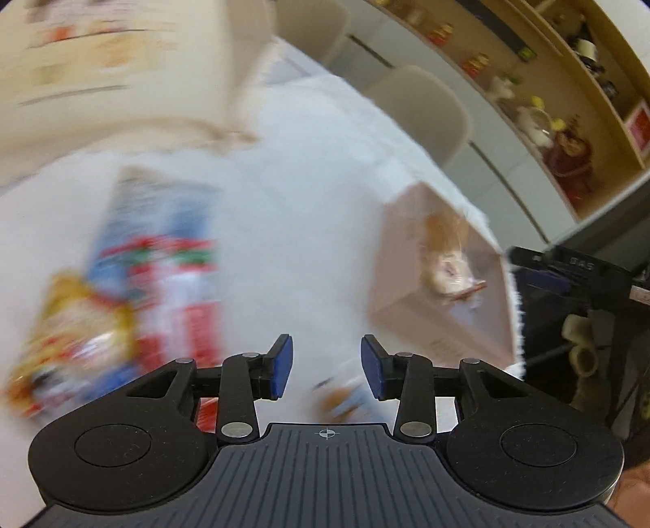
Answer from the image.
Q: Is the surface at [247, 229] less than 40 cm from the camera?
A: Yes
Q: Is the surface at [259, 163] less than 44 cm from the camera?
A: Yes
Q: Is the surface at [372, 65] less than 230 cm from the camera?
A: Yes
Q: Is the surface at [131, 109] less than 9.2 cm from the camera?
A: No
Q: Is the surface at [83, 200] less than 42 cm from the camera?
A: Yes
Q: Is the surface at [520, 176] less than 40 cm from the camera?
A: No
